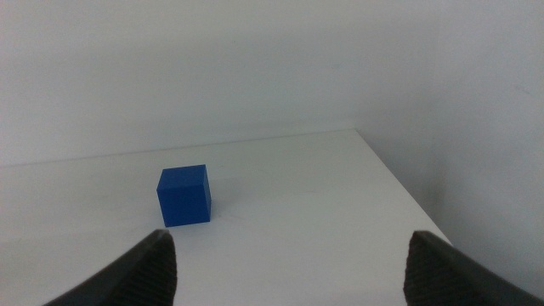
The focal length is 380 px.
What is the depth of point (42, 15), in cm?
55.8
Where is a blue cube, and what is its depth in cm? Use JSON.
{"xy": [184, 195], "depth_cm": 43.4}
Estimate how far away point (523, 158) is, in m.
0.469
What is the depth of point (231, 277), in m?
0.366
